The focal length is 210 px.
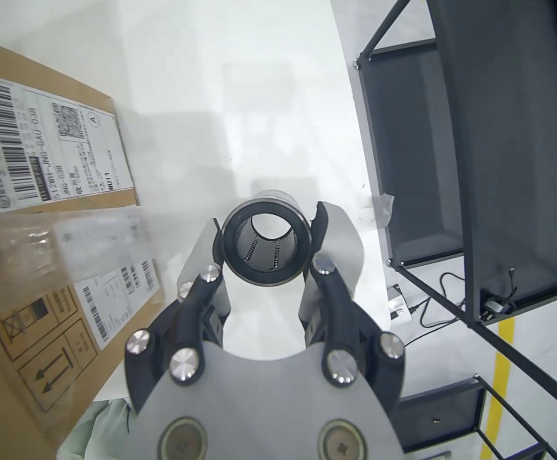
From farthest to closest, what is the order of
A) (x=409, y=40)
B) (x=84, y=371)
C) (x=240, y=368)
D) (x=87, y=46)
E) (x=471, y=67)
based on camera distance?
(x=409, y=40), (x=471, y=67), (x=87, y=46), (x=84, y=371), (x=240, y=368)

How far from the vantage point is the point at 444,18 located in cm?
34.7

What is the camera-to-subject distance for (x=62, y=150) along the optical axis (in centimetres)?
13.8

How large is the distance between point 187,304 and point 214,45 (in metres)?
0.230

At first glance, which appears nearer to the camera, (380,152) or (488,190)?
(488,190)

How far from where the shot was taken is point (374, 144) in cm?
75.6

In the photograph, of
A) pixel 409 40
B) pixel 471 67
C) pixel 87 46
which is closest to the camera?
pixel 87 46

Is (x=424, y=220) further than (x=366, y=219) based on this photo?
Yes

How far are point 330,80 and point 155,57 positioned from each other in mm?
171

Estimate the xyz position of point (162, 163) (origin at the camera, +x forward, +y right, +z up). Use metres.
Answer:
(0.216, -0.113, 0.063)

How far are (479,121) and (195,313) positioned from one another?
607 millimetres

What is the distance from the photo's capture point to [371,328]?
0.244 feet

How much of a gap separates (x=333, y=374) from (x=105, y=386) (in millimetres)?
403

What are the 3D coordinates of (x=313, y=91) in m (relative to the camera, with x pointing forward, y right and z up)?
(0.199, 0.041, 0.129)

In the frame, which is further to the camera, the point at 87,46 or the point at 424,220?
the point at 424,220

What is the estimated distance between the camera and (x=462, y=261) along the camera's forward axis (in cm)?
87.3

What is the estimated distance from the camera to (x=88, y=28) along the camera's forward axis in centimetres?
18.3

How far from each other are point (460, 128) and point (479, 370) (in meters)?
1.327

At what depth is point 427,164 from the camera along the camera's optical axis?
0.750 metres

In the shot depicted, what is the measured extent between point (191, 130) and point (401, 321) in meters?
1.058

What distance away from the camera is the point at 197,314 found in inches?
2.87

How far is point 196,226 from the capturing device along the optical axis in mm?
232

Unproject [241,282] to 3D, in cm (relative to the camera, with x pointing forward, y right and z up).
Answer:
(24.9, -3.5, -7.0)
